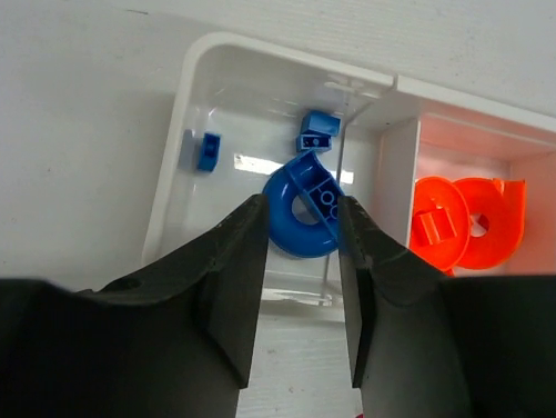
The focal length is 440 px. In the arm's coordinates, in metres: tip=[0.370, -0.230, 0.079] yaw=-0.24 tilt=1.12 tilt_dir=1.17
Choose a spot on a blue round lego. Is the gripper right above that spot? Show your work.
Blue round lego: pixel (296, 224)
Spot straight below the gripper: (273, 216)
Error right in the picture ≈ 0.011 m
Error up in the picture ≈ -0.003 m
Picture right, in the arm's axes = (cos(yaw), sin(yaw)) = (cos(-0.24), sin(-0.24)) = (0.971, -0.238)
Picture up, in the arm's axes = (-sin(yaw), cos(yaw)) = (0.238, 0.971)
Move = error right · picture right + error up · picture up = 0.011 · (0.971, -0.238) + (-0.003) · (0.238, 0.971) = (0.010, -0.006) m
New position = tip + move = (0.370, -0.230) + (0.010, -0.006) = (0.380, -0.236) m
Length of the move = √(0.010² + (-0.006)²) = 0.012 m
Lined up (within 0.02 m)? 0.012 < 0.02, so yes
